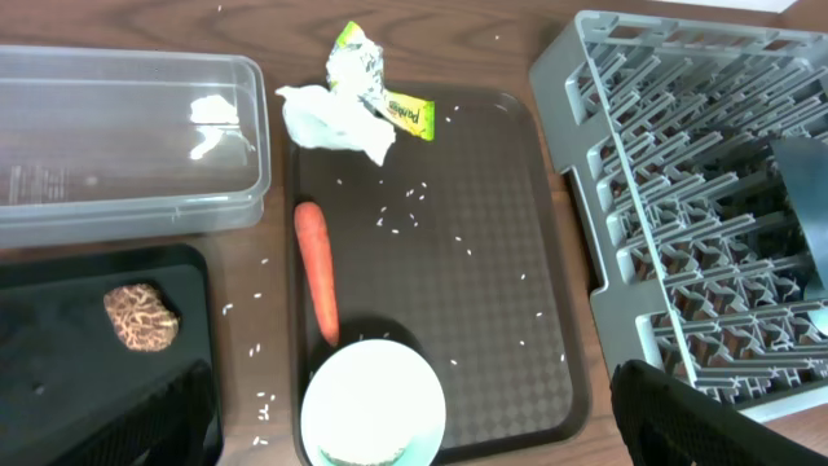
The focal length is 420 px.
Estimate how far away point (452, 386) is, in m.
0.41
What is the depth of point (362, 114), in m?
0.45
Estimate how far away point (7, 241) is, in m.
0.33
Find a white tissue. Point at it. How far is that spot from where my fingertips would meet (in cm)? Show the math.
Where the fingertips would meet: pixel (413, 382), depth ≈ 9.5 cm
White tissue: pixel (329, 121), depth ≈ 44.2 cm
Ahead = object depth − fingertip depth = 44.2 − 9.5 = 34.7 cm
Right of the fingertips ≈ -9.2 cm
Down from the fingertips ≈ -15.2 cm
Straight-line distance = √(ahead² + right² + down²) = √(34.7² + (-9.2)² + (-15.2)²) = 39.0 cm
